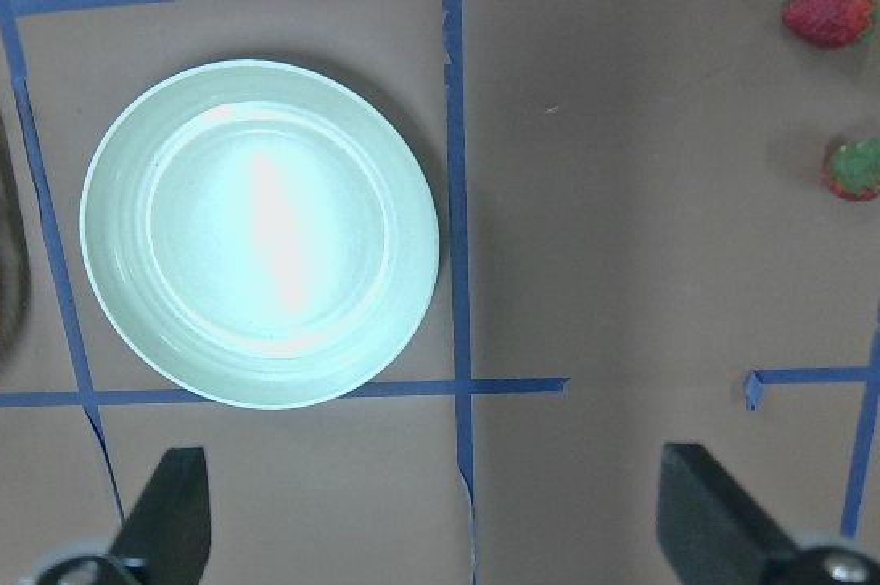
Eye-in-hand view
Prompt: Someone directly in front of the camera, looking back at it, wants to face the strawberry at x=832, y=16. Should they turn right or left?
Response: left

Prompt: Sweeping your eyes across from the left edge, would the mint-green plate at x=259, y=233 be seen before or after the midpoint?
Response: before

